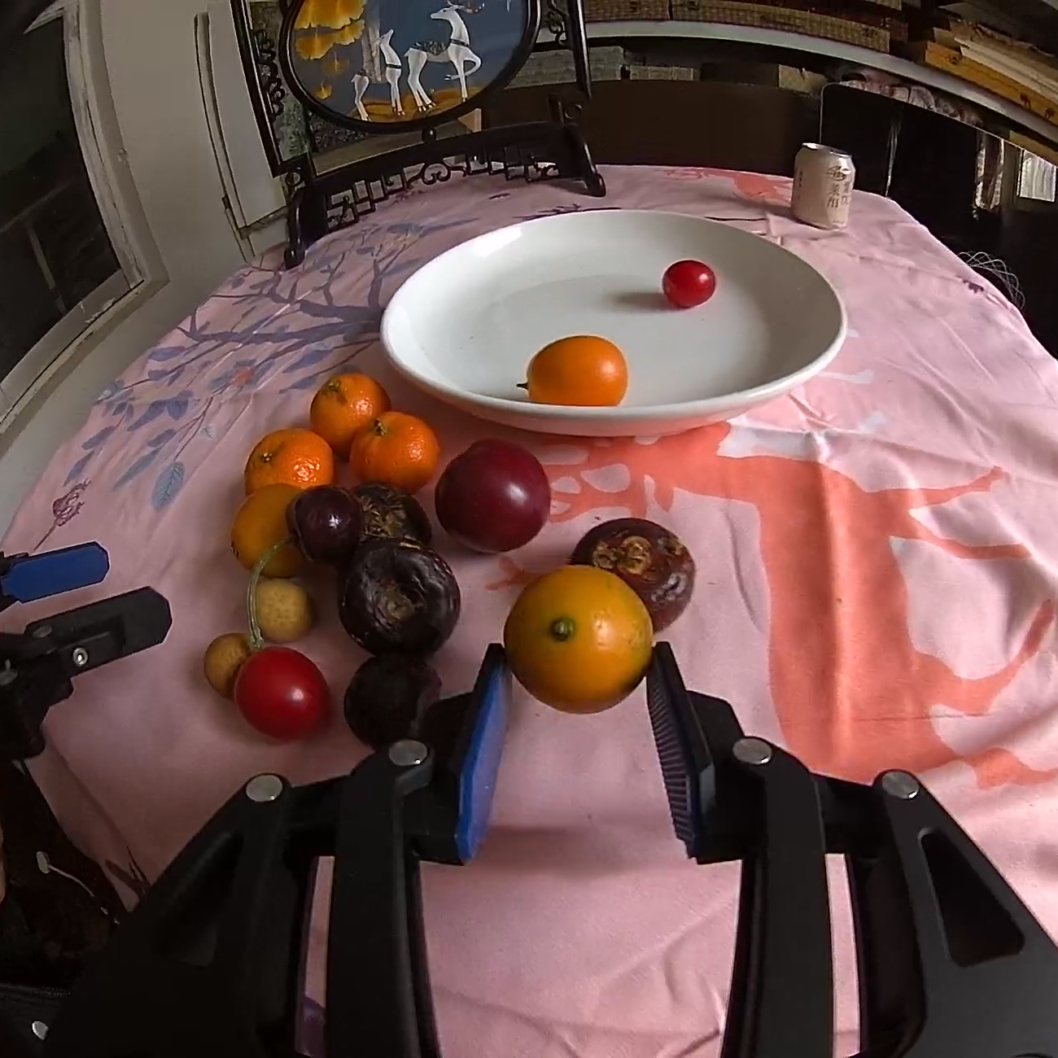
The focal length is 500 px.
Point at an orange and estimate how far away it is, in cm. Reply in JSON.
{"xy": [578, 633], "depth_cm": 10.5}
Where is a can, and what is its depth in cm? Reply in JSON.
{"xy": [822, 170], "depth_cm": 36.0}
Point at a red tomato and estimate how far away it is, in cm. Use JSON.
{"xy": [686, 284], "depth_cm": 25.8}
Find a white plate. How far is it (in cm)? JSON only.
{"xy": [465, 328], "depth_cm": 27.5}
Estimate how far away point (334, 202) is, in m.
0.480
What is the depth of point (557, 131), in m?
0.472
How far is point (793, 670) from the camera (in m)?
0.145
